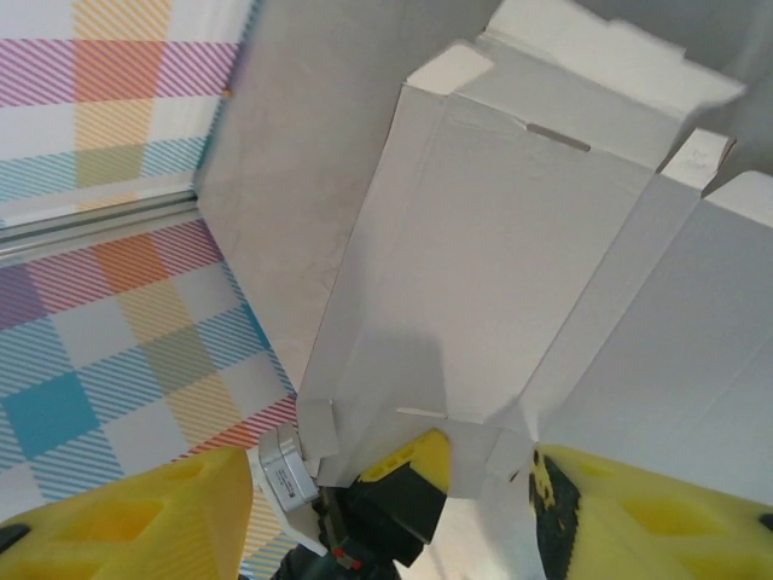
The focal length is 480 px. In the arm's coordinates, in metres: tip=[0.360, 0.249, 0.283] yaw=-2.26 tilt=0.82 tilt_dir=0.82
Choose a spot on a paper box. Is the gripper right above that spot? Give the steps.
Paper box: pixel (509, 254)
Going straight down, the gripper lands at: (738, 217)
Gap right in the picture ~ -0.090 m
Gap up in the picture ~ -0.023 m
Picture right, in the arm's axes = (cos(yaw), sin(yaw)) = (cos(-2.26), sin(-2.26)) = (-0.636, -0.772)
Picture up, in the arm's axes = (-sin(yaw), cos(yaw)) = (0.772, -0.636)
Move = gap right * picture right + gap up * picture up = -0.090 * (-0.636, -0.772) + (-0.023) * (0.772, -0.636) = (0.039, 0.084) m
Goal = tip + move = (0.360, 0.249) + (0.039, 0.084) = (0.399, 0.333) m
Distance to move = sqrt(0.039**2 + 0.084**2) = 0.093 m
Lined up (within 0.02 m)? 0.093 >= 0.02, so no
